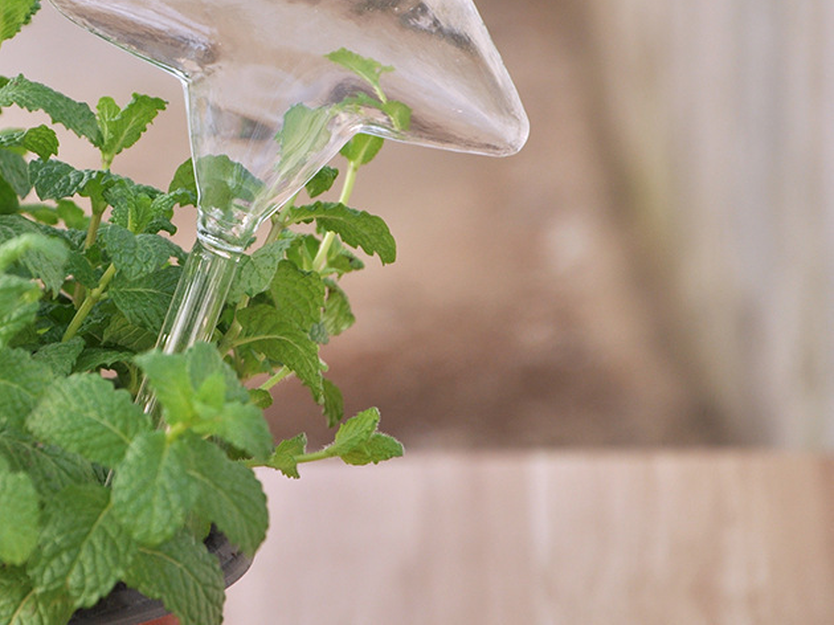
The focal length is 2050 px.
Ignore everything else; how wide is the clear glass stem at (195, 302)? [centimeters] 1.0 cm.
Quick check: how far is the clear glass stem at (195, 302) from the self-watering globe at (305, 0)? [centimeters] 6.9 cm.
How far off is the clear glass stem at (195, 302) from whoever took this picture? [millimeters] 437 mm.
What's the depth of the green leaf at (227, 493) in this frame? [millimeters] 392 mm.
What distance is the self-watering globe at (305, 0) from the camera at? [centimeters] 42.6 cm.
